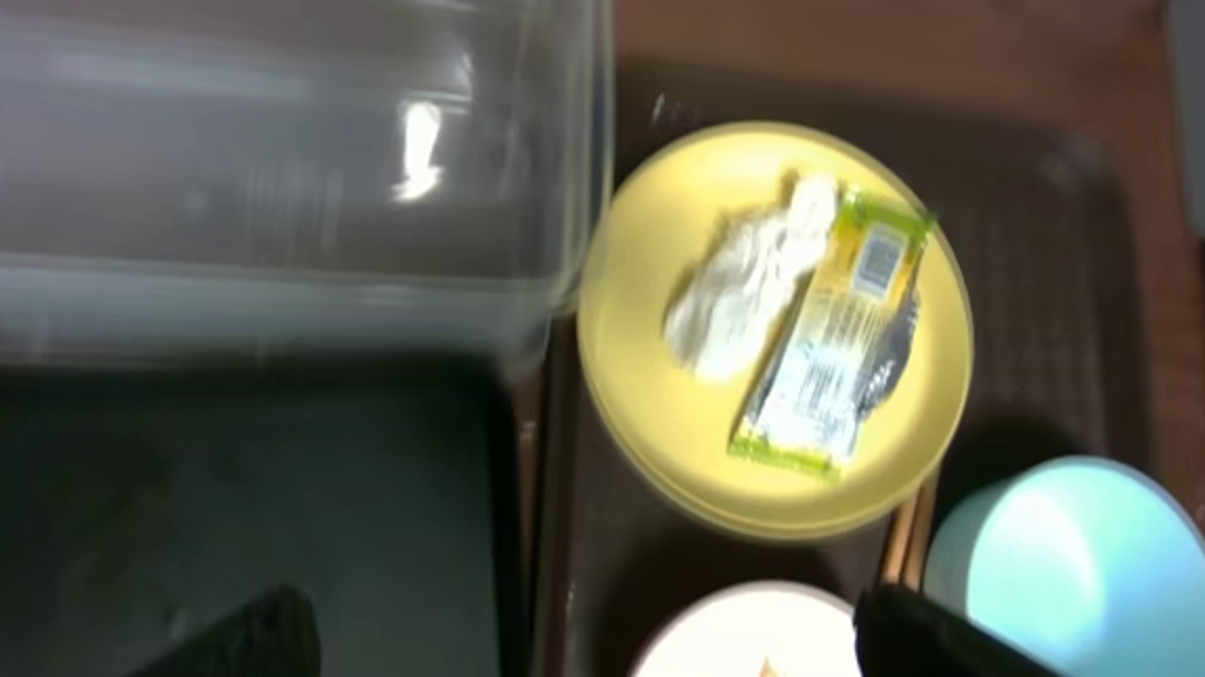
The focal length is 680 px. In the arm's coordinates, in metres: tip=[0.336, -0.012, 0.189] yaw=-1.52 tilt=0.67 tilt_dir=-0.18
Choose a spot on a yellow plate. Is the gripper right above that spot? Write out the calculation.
Yellow plate: pixel (715, 175)
Going straight down, the gripper lands at: (496, 548)
Offset right in the image: about 0.096 m
Offset up in the image: about 0.170 m
Image right, in the arm's axes = (cos(yaw), sin(yaw)) = (cos(-1.52), sin(-1.52)) = (0.051, -0.999)
Image up, in the arm's axes = (-sin(yaw), cos(yaw)) = (0.999, 0.051)
Move = offset right * image right + offset up * image up = 0.096 * (0.051, -0.999) + 0.170 * (0.999, 0.051) = (0.175, -0.087) m
New position = tip + move = (0.336, -0.012) + (0.175, -0.087) = (0.511, -0.099) m
Length of the move = sqrt(0.175^2 + (-0.087)^2) = 0.195 m
Lined up (within 0.02 m)? 0.195 >= 0.02, so no
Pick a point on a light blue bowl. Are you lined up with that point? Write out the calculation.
Light blue bowl: pixel (1069, 556)
Going straight down, the gripper lands at: (496, 548)
Offset right in the image: about 0.274 m
Offset up in the image: about -0.006 m
Image right, in the arm's axes = (cos(yaw), sin(yaw)) = (cos(-1.52), sin(-1.52)) = (0.051, -0.999)
Image up, in the arm's axes = (-sin(yaw), cos(yaw)) = (0.999, 0.051)
Move = offset right * image right + offset up * image up = 0.274 * (0.051, -0.999) + (-0.006) * (0.999, 0.051) = (0.008, -0.274) m
New position = tip + move = (0.336, -0.012) + (0.008, -0.274) = (0.344, -0.286) m
Length of the move = sqrt(0.008^2 + (-0.274)^2) = 0.274 m
Lined up (within 0.02 m)? 0.274 >= 0.02, so no
